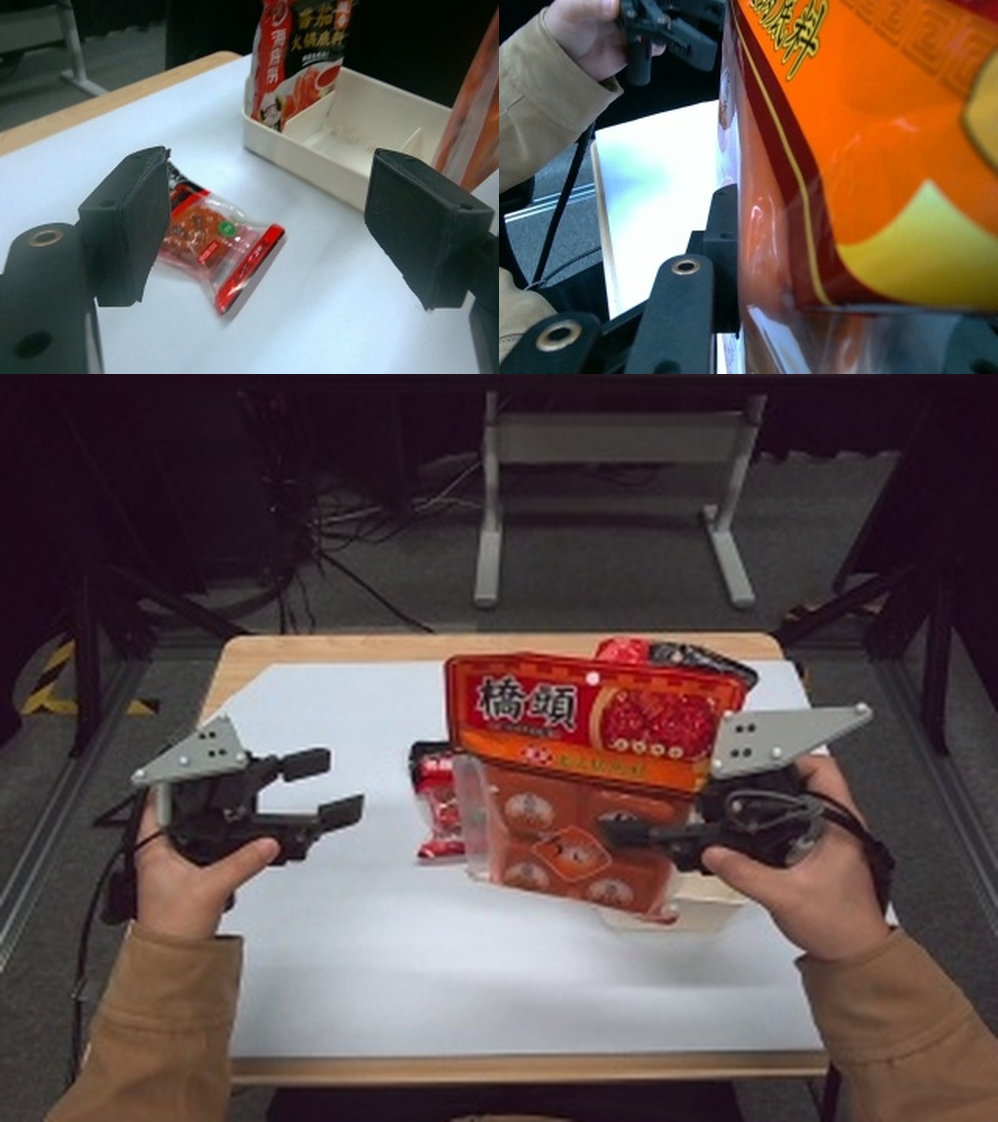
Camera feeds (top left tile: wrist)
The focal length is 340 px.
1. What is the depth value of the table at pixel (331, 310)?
11.1 in.
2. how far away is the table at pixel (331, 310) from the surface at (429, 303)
8.6 in.
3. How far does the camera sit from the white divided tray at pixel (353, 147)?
18.4 in.
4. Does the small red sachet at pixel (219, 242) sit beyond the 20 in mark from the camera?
No.
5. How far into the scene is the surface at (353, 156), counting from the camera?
17.8 in.
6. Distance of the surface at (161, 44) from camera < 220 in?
Yes.
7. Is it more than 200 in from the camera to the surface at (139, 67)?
No.
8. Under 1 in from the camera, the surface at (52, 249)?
No.
